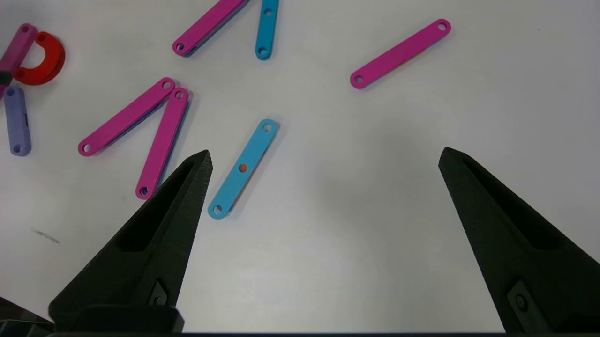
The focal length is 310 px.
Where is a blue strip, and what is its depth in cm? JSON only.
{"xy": [261, 138], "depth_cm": 32.4}
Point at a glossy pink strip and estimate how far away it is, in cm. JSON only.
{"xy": [140, 106], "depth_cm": 33.8}
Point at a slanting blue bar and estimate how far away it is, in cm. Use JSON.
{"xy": [267, 21], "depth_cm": 35.1}
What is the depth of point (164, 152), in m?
0.33
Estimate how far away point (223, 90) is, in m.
0.35
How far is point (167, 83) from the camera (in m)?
0.34
